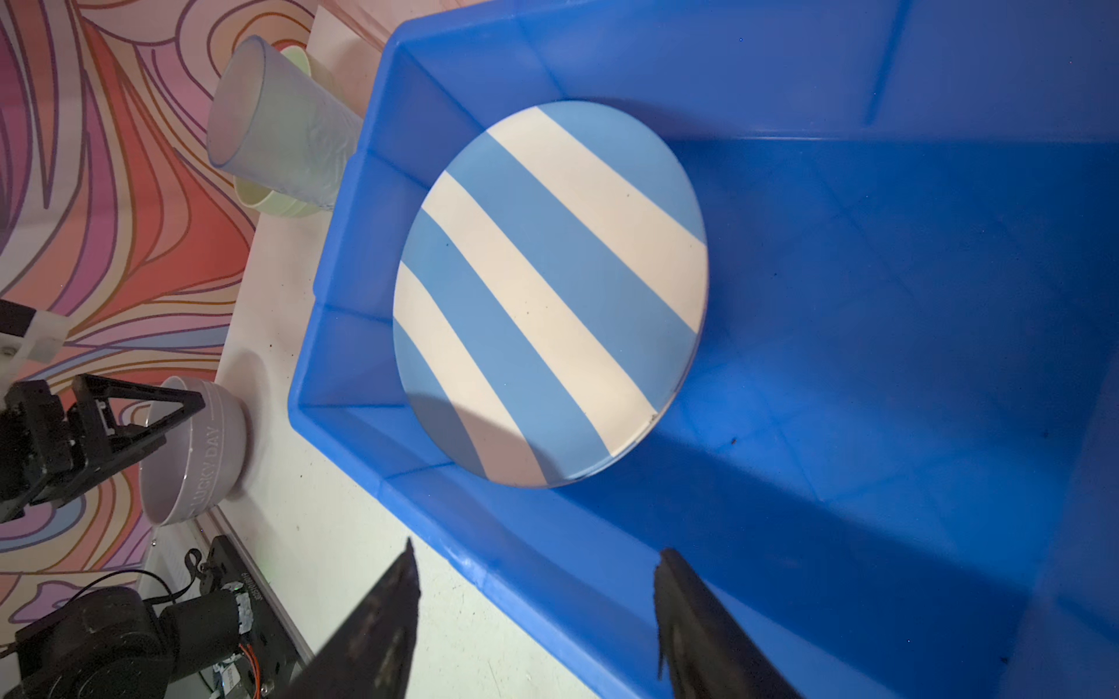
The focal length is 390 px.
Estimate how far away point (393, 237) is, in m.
0.27
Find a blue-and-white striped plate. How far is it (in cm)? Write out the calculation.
Pixel: (549, 307)
Edges: (507, 484), (594, 104)
Size in the image = √((594 − 507)² + (484 − 104)²) = 390 px
Physical size ≈ 19.8 cm
Depth = focal length × physical size / size in the image = 390 × 19.8 / 390 = 19.8 cm
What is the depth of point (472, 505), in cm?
19.5
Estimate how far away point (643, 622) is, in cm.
15.2
